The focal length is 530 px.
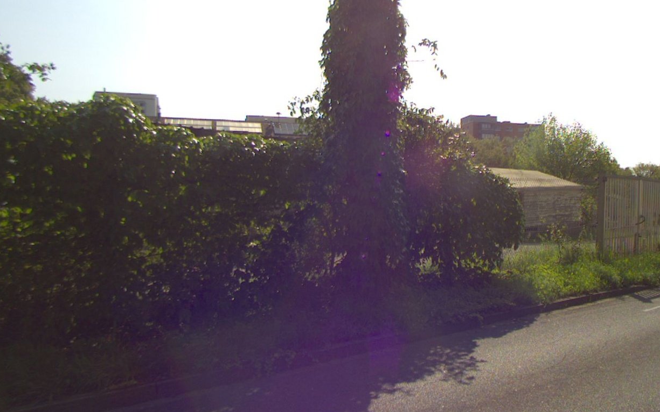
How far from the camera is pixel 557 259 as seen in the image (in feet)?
35.0

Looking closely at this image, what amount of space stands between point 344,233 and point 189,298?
215 cm

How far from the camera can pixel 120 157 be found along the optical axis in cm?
528

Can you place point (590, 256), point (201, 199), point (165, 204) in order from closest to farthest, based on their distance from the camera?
1. point (165, 204)
2. point (201, 199)
3. point (590, 256)

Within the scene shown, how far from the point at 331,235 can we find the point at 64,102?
51404mm

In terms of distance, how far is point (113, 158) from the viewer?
5243 millimetres

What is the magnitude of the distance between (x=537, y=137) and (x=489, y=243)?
30569 mm

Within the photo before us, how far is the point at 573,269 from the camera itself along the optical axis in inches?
393

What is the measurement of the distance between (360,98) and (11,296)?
4.07m

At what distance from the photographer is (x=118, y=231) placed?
17.0 feet

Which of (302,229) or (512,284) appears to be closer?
(302,229)

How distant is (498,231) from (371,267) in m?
3.25

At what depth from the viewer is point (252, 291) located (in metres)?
6.21

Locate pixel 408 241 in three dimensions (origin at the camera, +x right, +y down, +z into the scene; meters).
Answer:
(1.15, 0.49, 7.71)

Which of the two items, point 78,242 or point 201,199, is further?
point 201,199

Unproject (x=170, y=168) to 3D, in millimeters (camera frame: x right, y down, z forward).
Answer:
(-1647, -377, 5712)

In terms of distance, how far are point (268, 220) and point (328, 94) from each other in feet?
5.75

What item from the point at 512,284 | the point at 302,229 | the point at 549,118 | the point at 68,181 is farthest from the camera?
the point at 549,118

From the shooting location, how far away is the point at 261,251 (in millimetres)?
6288

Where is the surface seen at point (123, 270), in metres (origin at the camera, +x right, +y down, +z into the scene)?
(-1.97, 0.60, 5.29)

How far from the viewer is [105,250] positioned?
518 centimetres

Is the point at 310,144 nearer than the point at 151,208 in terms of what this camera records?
No

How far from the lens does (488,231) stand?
8954 mm
